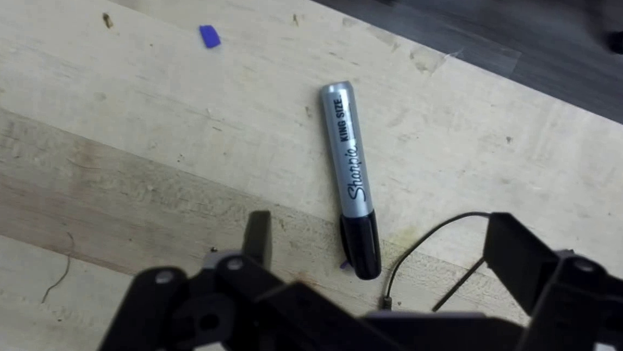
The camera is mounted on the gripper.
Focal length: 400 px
Q1. How much is the distance from the tabletop at (145, 108) to the glossy plastic cap at (361, 245)?
A1. roughly 6.9 inches

Q2. Which sits further from the lens, the glossy plastic cap at (361, 245) or point (230, 336)?
A2. the glossy plastic cap at (361, 245)

Q3. What distance is point (529, 23) from the camera at?
A3. roughly 38.9 inches

Q4. Straight-line distance, the smooth barrel at (347, 151) to the black marker at (352, 180)?
A4. roughly 0.8 inches

Q5. in the picture how much farther away the black marker at (352, 180) is than point (573, 343)
A5. roughly 7.3 inches

